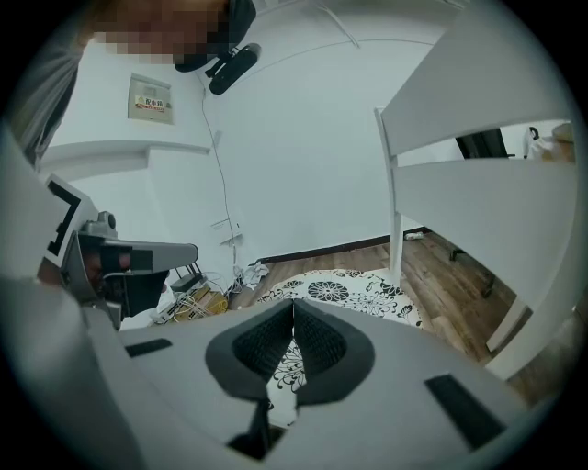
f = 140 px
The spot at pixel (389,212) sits 110.3 cm from the camera.
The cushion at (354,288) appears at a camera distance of 30.7 cm.
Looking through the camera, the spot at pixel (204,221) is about 107.8 cm away.
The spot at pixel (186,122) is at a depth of 85.6 cm.
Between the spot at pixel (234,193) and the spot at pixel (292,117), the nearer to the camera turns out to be the spot at pixel (292,117).
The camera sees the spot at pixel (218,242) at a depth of 116.7 cm.
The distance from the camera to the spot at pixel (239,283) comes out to 122.8 cm.
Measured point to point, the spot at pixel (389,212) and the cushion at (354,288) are 111.5 cm apart.
